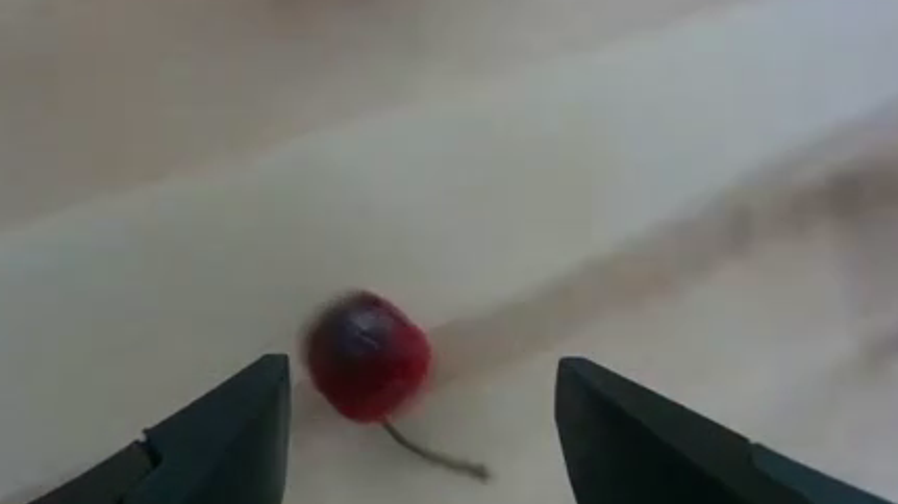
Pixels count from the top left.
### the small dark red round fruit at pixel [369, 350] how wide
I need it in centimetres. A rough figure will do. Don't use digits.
Two centimetres

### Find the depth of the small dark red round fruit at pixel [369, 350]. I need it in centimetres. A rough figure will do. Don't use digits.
Twelve centimetres

